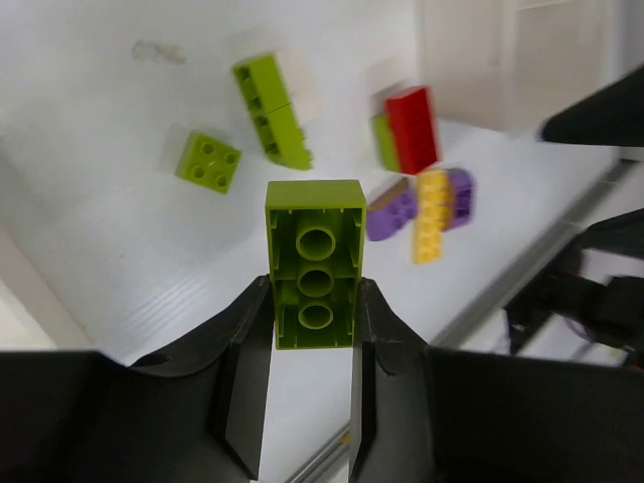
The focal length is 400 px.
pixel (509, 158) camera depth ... 46 centimetres.
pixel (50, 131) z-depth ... 22 centimetres.
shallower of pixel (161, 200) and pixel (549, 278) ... Pixel (161, 200).
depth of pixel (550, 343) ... 65 centimetres.
